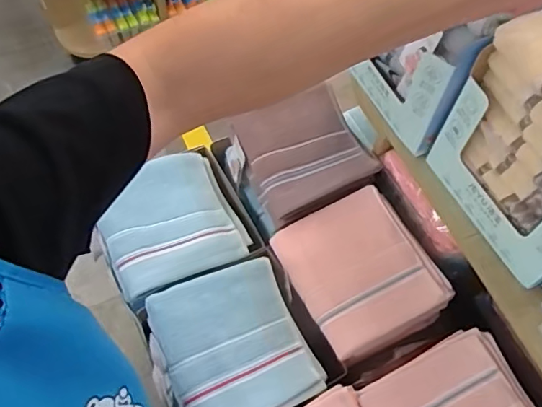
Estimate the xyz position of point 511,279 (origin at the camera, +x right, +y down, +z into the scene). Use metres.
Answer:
(0.280, 0.089, 0.597)

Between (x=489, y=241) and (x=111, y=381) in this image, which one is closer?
(x=111, y=381)

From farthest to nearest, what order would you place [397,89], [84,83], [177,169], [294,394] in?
[177,169], [397,89], [294,394], [84,83]

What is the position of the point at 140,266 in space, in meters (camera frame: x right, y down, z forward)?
(-0.168, 0.081, 0.660)

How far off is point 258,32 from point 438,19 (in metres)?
0.124

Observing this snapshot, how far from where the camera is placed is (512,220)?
56.9cm

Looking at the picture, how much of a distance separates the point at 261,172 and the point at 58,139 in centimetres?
46.4

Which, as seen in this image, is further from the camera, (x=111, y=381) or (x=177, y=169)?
(x=177, y=169)

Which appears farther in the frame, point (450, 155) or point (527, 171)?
point (450, 155)

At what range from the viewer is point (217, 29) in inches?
12.78

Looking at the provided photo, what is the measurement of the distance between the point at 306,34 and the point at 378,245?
0.404 meters

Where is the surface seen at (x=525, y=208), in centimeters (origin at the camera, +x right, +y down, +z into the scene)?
(27.5, 0.5, 55.3)

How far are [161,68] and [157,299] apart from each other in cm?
35.1

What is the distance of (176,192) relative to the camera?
75.2 centimetres

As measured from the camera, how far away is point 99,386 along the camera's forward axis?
1.128 ft

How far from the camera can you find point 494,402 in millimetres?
572

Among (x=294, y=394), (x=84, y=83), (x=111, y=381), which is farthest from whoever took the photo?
(x=294, y=394)

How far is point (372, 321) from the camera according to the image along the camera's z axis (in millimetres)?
617

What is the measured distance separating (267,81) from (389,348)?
1.659 ft

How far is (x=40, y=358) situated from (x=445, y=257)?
554 mm

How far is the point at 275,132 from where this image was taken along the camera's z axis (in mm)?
736

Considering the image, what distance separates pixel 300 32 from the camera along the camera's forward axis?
33.0 centimetres

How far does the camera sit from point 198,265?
0.681 m
